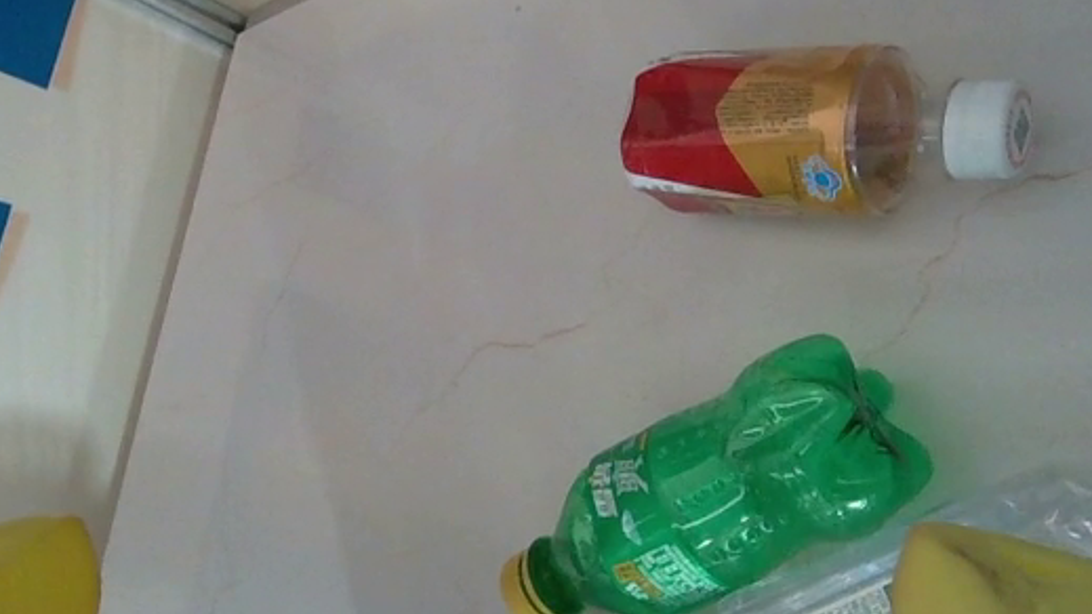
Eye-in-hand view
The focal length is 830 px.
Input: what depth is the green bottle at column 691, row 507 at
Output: The camera is 10.1 in from the green bottle at column 691, row 507.
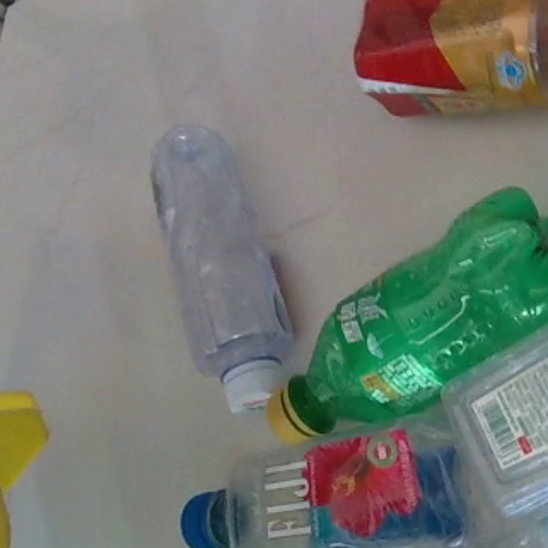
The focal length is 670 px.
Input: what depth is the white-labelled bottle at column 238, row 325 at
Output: The camera is 13.6 in from the white-labelled bottle at column 238, row 325.
